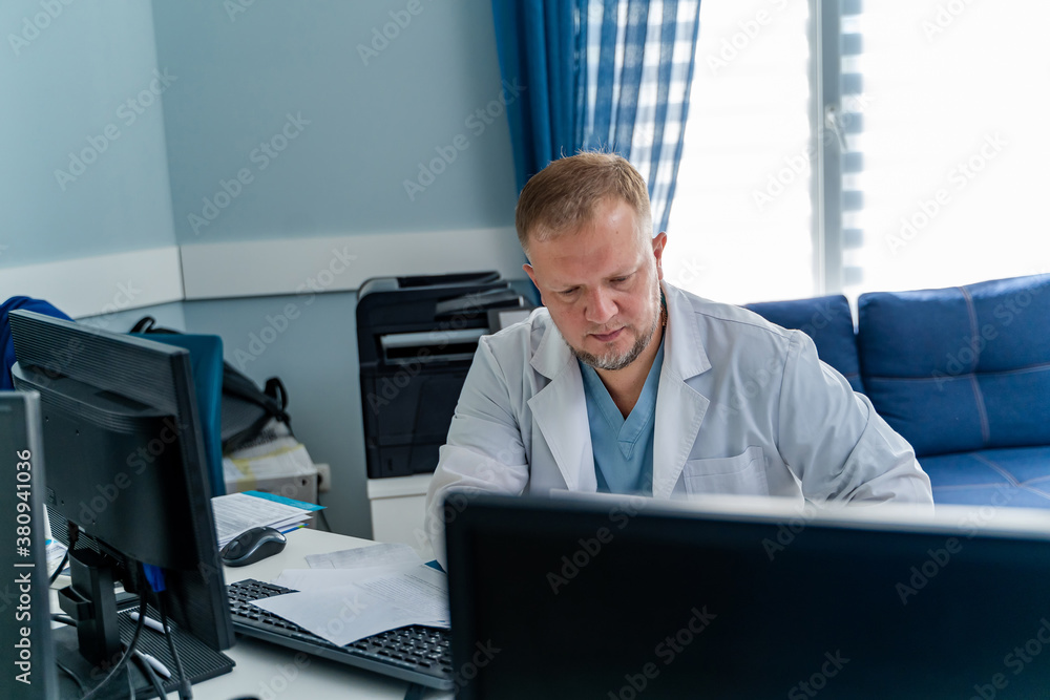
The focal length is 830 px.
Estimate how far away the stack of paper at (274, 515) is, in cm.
158.8
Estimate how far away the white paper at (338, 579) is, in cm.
129.0
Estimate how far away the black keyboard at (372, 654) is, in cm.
106.2
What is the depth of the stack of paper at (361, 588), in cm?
119.6
